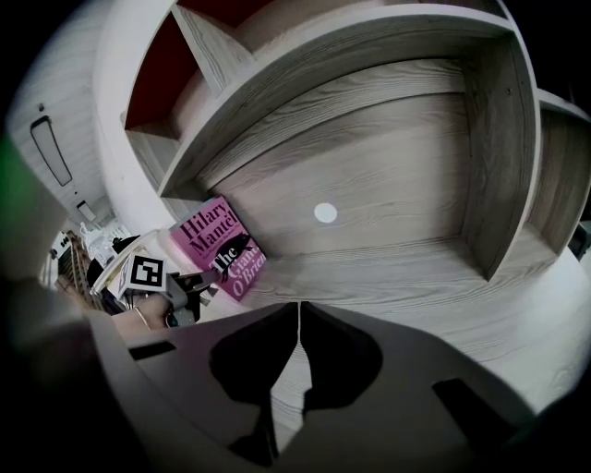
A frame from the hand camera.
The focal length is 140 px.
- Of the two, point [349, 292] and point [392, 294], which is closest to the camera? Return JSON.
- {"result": "point [392, 294]"}
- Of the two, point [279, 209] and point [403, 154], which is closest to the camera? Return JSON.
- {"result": "point [403, 154]"}
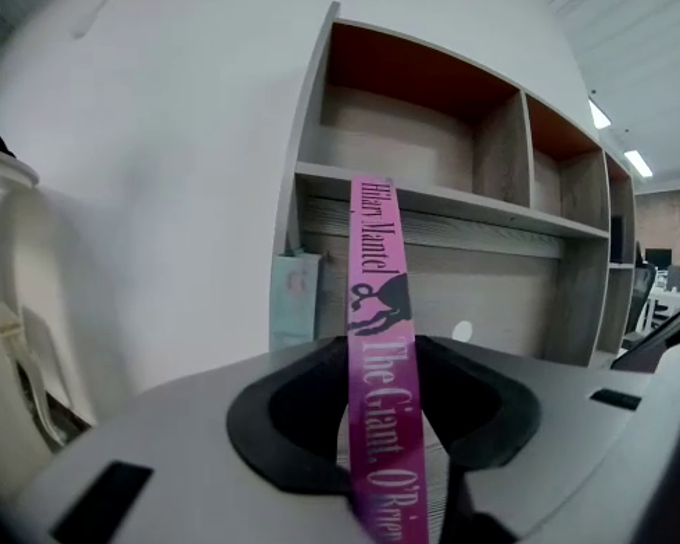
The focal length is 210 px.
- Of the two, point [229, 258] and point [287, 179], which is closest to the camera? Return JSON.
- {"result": "point [287, 179]"}
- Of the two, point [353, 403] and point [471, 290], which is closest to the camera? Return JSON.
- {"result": "point [353, 403]"}
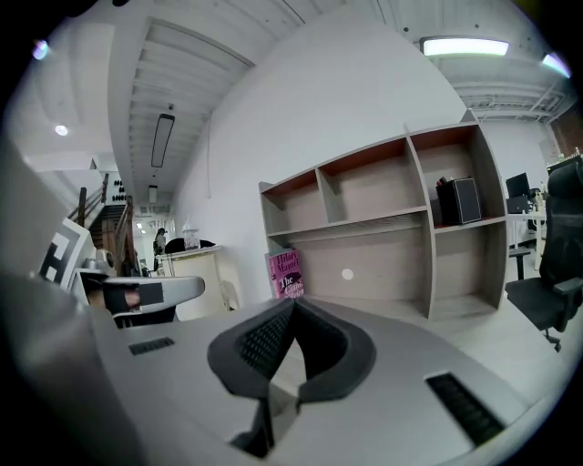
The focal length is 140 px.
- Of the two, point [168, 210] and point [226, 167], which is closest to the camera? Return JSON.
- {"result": "point [226, 167]"}
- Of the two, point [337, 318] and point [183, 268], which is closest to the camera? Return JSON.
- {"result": "point [337, 318]"}
